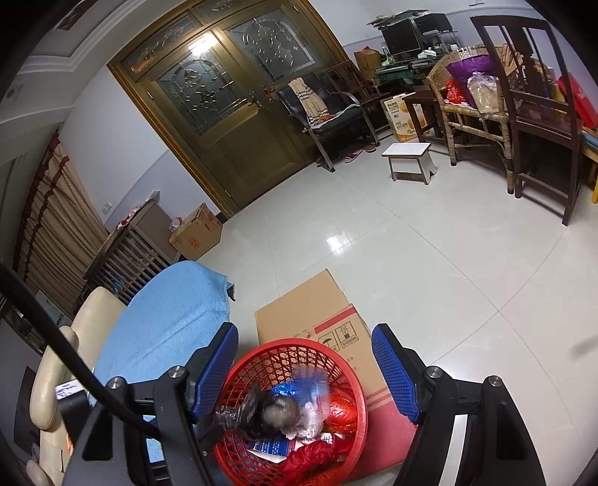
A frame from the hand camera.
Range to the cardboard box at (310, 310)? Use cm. 53.1 centimetres
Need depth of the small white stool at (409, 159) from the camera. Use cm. 126.6 centimetres
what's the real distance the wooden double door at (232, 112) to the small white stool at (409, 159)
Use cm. 193.3 centimetres
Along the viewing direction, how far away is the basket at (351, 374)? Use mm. 253 millimetres
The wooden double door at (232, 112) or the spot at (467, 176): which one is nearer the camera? the spot at (467, 176)
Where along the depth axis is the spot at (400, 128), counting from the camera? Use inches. 68.5 inches
